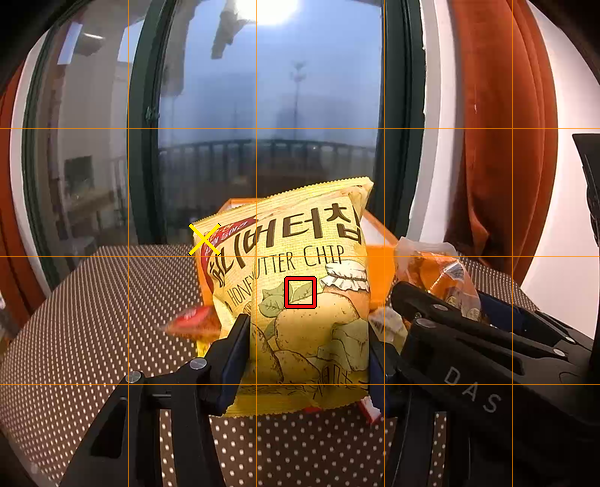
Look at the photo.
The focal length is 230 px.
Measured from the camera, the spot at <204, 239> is 16.0 cm away.
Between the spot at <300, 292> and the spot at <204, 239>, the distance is 10.1 cm.
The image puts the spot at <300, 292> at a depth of 9.5 cm.
